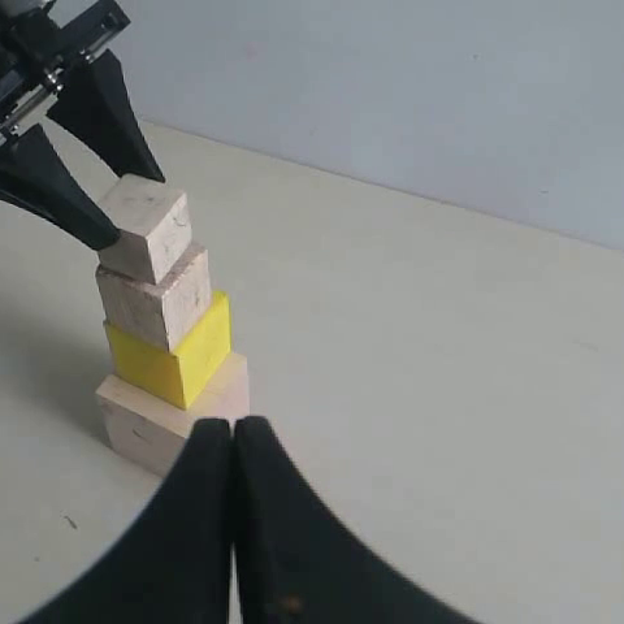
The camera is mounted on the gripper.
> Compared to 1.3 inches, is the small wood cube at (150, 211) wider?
yep
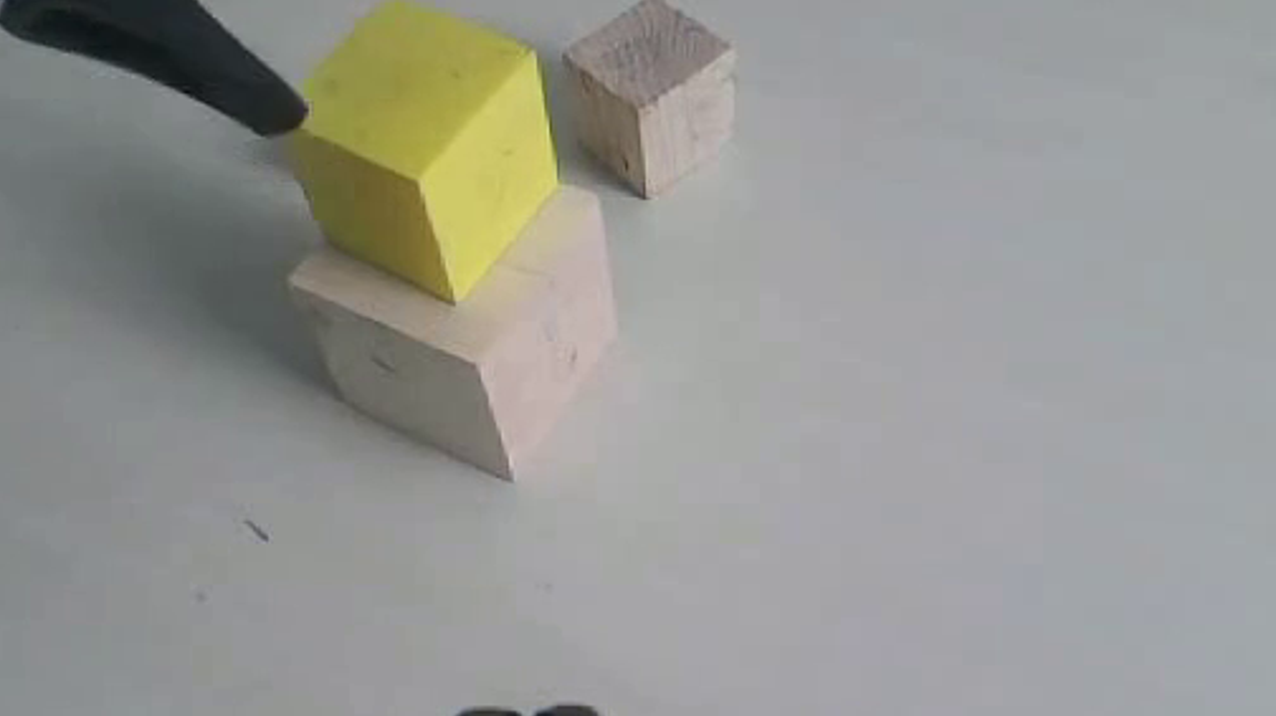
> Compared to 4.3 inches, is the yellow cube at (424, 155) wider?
nope
